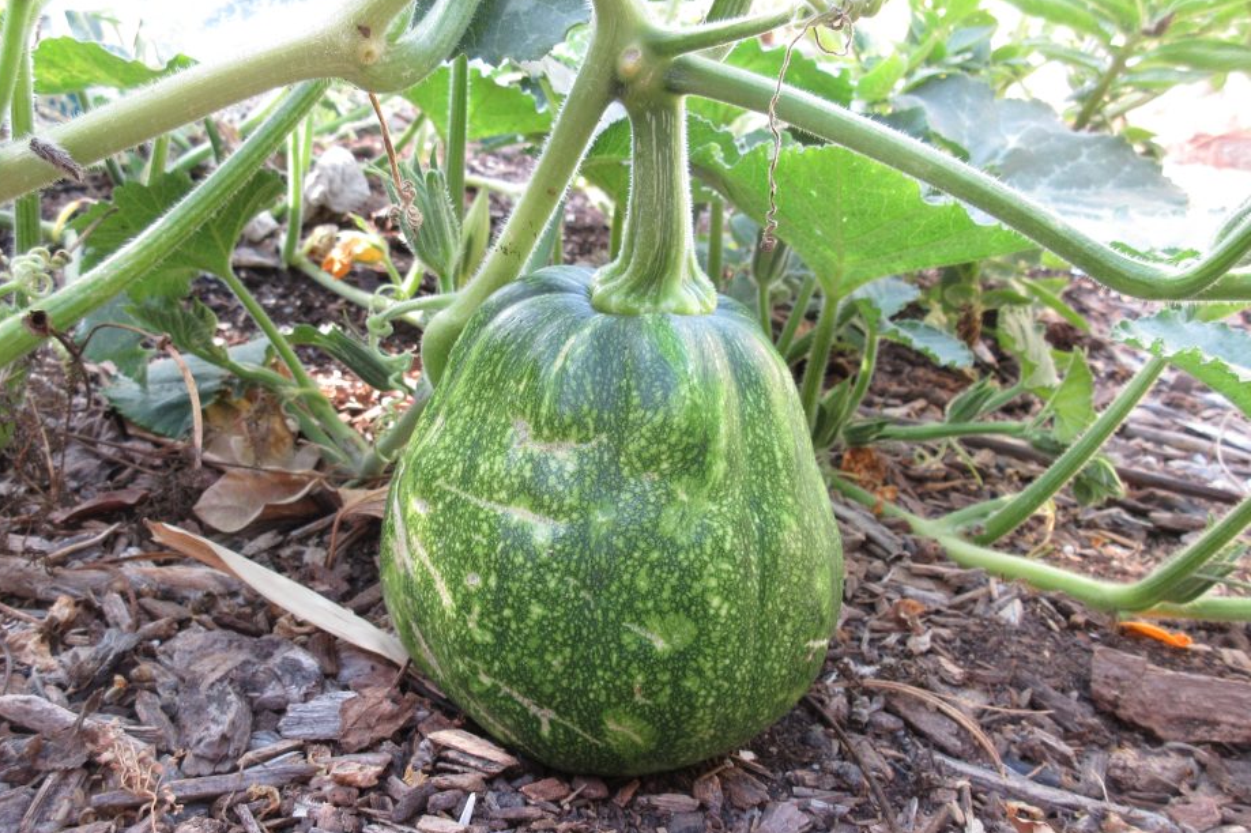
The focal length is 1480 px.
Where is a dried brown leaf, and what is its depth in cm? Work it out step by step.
Pixel: (283, 594)
Edge pixels: (147, 521), (406, 658)
Span in the image = √((406 − 147)² + (658 − 521)²) = 293 px
True span ≈ 12.3 cm
Distance from the camera = focal length × true span ÷ span in the image = 1480 × 12.3 ÷ 293 = 62.1 cm
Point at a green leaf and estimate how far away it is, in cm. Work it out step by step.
Pixel: (1051, 158)
Edge pixels: (914, 89), (1174, 217)
Span in the image = √((1174 − 914)² + (217 − 89)²) = 290 px
True span ≈ 15.1 cm
Distance from the camera = focal length × true span ÷ span in the image = 1480 × 15.1 ÷ 290 = 77.1 cm
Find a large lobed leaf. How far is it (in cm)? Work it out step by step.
Pixel: (854, 214)
Edge pixels: (694, 161), (1029, 245)
Span in the image = √((1029 − 694)² + (245 − 161)²) = 345 px
True span ≈ 13.7 cm
Distance from the camera = focal length × true span ÷ span in the image = 1480 × 13.7 ÷ 345 = 58.8 cm
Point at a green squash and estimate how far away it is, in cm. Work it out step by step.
Pixel: (611, 532)
Edge pixels: (545, 268), (674, 766)
Span in the image = √((674 − 545)² + (766 − 268)²) = 514 px
True span ≈ 18.6 cm
Distance from the camera = focal length × true span ÷ span in the image = 1480 × 18.6 ÷ 514 = 53.6 cm
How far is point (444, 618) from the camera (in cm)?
54.3
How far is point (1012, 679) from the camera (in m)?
0.654
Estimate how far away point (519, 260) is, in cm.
59.8
